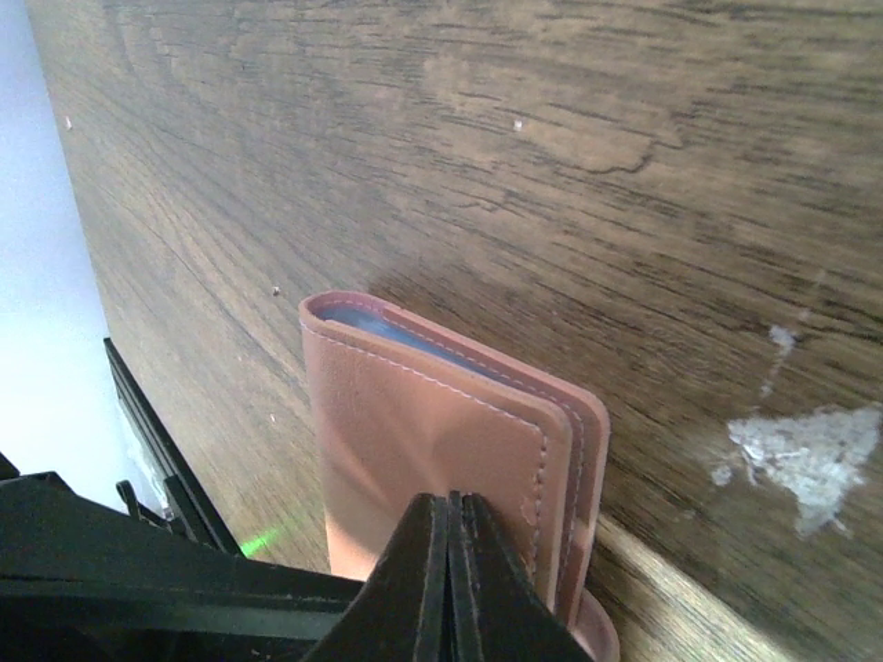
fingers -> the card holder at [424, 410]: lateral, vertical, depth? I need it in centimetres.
Left 0.4 cm, then up 1.8 cm, then forward 0.9 cm
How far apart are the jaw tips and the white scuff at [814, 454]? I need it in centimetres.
5.7 cm
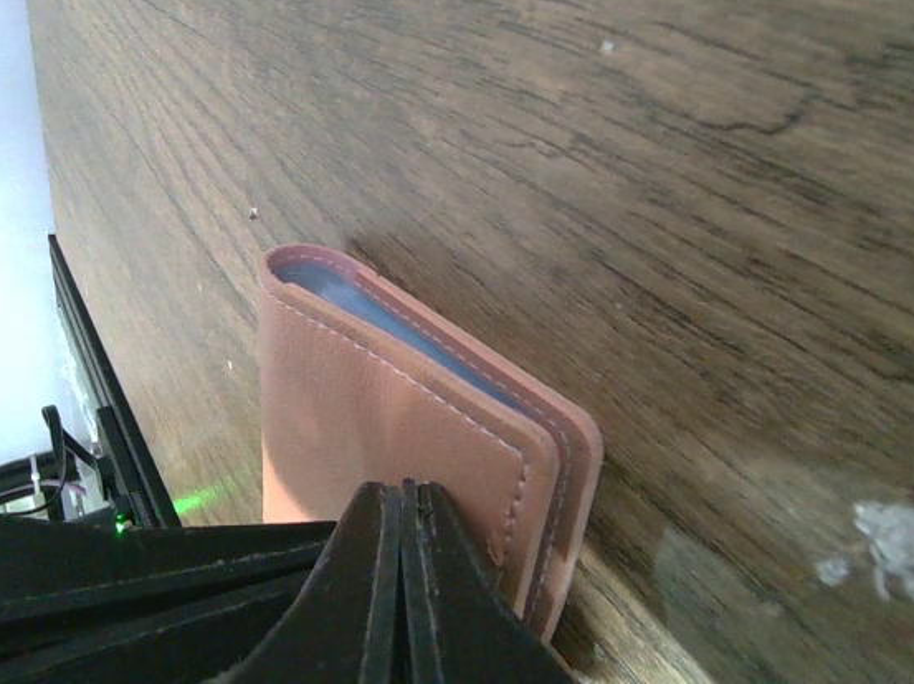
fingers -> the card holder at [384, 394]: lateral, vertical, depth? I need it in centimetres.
Left 0.3 cm, then up 1.5 cm, then forward 1.0 cm
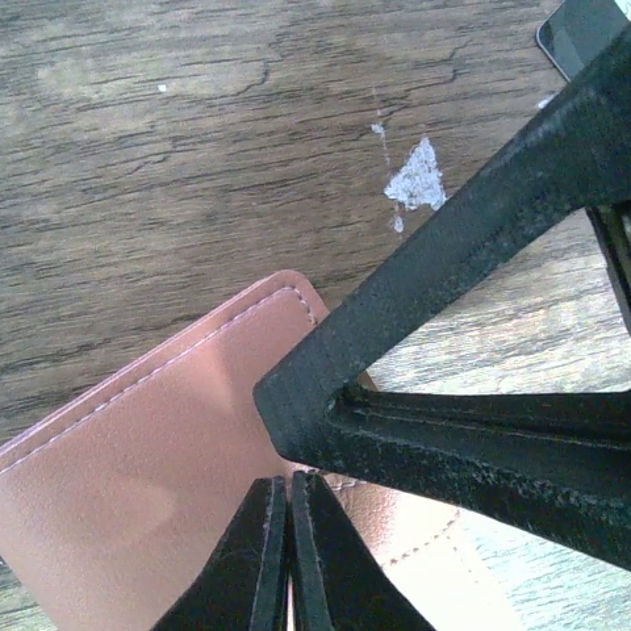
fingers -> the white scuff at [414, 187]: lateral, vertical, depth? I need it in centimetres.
Right 2.9 cm, then up 4.9 cm, then forward 5.0 cm
